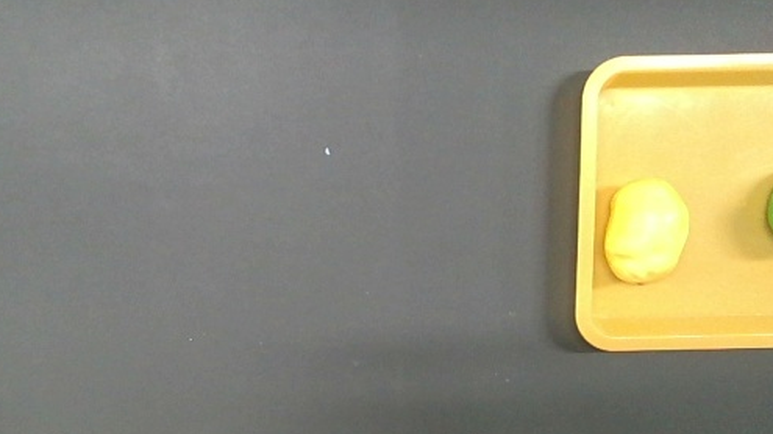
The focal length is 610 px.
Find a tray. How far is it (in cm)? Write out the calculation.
Location: (711, 124)
Edges: (689, 56), (689, 348)
Size in pixels = 348 − 56 = 292 px
True size ≈ 26.3 cm
Depth = focal length × true size / size in pixels = 610 × 26.3 / 292 = 54.9 cm
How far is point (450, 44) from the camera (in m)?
0.547
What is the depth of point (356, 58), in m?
0.549
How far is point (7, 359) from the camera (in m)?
0.583
